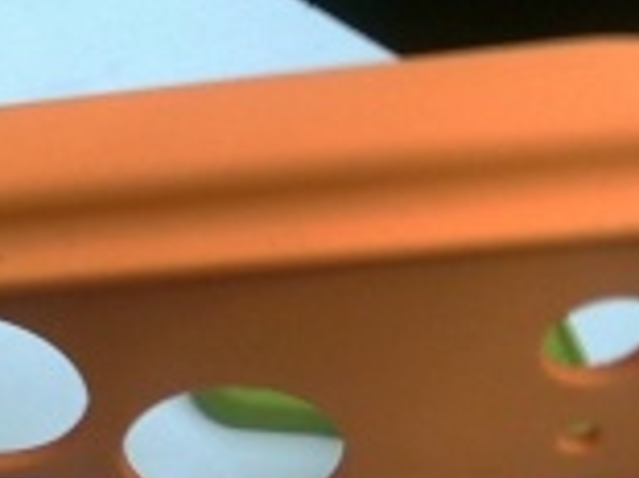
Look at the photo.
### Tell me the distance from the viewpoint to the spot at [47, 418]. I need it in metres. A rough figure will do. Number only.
0.25

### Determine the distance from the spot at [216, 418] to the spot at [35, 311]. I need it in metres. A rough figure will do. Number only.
0.22

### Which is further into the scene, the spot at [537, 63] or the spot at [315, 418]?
spot at [315, 418]

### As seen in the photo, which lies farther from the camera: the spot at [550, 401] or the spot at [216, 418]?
spot at [216, 418]

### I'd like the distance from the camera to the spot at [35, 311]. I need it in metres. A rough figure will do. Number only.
0.06

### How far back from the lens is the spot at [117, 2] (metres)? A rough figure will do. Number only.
0.43

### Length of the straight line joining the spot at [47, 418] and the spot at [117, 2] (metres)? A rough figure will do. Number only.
0.25

